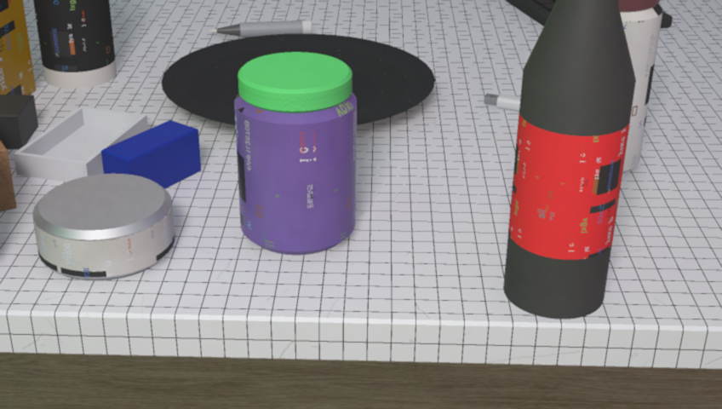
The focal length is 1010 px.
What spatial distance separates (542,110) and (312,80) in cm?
14.6

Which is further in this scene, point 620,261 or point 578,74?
point 620,261

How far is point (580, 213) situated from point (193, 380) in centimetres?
112.3

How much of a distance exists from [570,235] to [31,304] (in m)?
0.312

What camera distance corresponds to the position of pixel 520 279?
0.586 meters

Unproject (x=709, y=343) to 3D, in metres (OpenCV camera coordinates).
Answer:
(0.201, 0.080, 0.583)

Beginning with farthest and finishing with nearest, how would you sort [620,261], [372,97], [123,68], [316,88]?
1. [123,68]
2. [372,97]
3. [620,261]
4. [316,88]

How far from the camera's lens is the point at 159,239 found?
2.045ft

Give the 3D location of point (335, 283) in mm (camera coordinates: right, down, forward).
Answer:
(-16, 48, 616)

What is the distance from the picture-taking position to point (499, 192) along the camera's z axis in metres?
0.727

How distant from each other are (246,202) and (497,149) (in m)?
0.240

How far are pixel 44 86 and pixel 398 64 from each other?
0.316 meters

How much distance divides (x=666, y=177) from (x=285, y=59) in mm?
305

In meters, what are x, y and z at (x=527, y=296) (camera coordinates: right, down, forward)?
(0.096, 0.053, 0.586)

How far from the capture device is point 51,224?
60.5 cm

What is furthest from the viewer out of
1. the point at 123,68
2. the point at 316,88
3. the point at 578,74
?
the point at 123,68

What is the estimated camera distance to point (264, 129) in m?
0.603

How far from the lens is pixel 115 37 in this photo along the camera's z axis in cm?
102.4

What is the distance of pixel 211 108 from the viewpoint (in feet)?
2.718

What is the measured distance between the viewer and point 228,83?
0.902m

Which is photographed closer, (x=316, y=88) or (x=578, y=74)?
(x=578, y=74)

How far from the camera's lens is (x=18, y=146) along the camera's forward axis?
2.558ft

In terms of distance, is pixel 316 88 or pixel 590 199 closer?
pixel 590 199
